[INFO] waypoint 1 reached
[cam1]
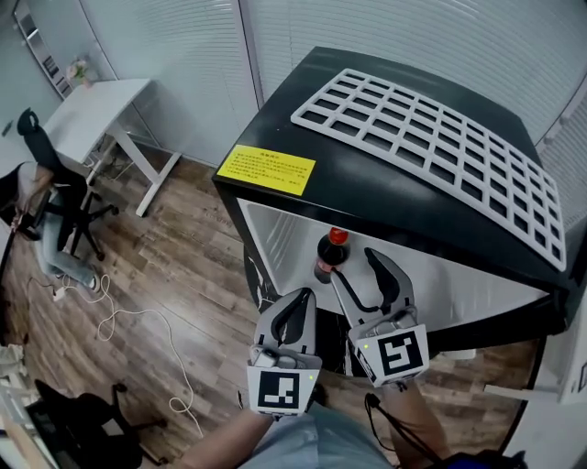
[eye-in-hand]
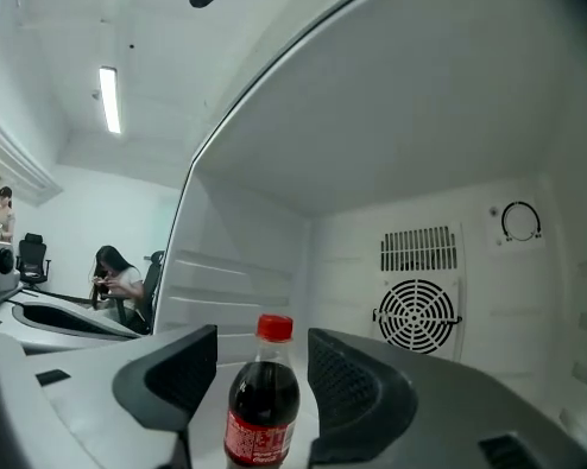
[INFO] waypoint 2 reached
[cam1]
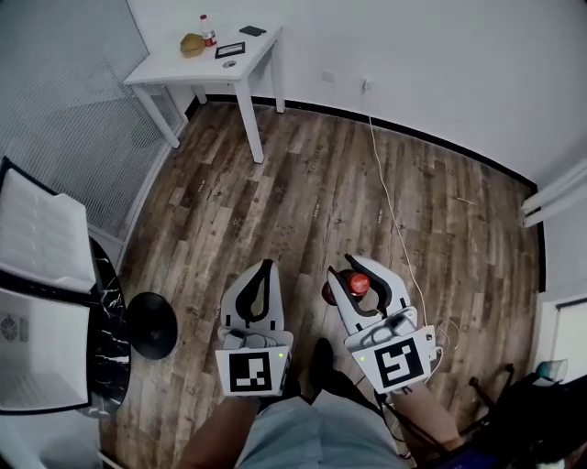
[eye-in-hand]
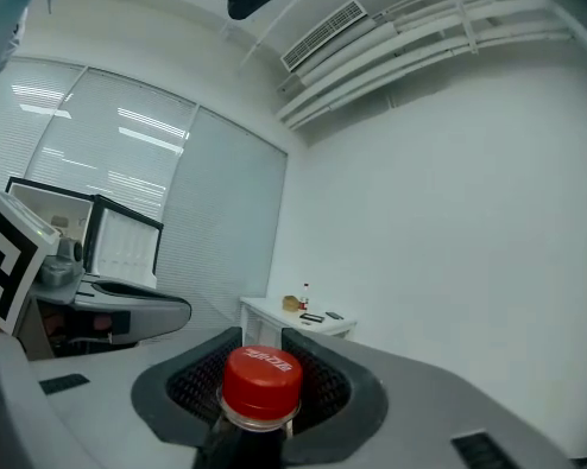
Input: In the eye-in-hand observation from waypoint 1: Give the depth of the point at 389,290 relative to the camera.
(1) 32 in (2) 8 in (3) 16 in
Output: (2) 8 in
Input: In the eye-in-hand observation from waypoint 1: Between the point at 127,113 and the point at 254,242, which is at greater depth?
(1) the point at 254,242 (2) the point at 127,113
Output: (2) the point at 127,113
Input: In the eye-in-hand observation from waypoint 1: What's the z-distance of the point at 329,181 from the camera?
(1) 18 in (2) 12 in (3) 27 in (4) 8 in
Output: (4) 8 in
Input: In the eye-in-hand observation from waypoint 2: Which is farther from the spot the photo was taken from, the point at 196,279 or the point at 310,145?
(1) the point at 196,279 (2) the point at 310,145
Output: (2) the point at 310,145
